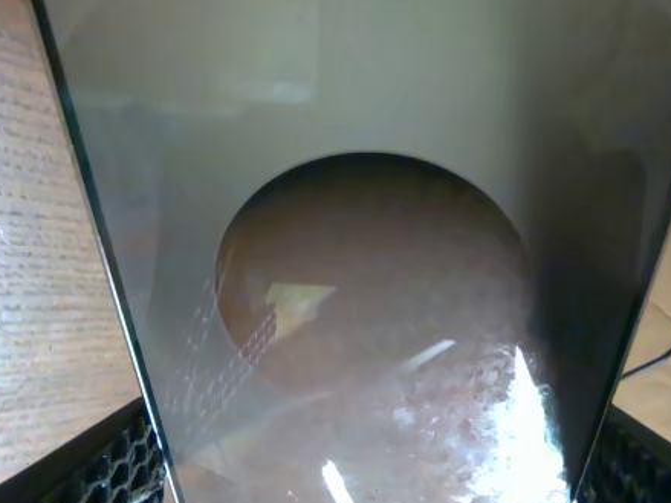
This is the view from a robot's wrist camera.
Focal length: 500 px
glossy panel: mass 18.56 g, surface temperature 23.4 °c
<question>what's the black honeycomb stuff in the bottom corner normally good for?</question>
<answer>it looks like a textured gripper pad, which would normally help grip things without them slipping.</answer>
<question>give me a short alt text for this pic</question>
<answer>a close-up of a shiny grey panel with a big round shape in the middle, above a wooden surface.</answer>
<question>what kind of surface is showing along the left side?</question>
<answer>it looks like a light brown wood-grain surface.</answer>
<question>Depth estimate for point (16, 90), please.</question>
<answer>12 cm</answer>
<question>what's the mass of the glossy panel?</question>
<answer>18.56 g</answer>
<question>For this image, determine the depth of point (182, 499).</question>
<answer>10 cm</answer>
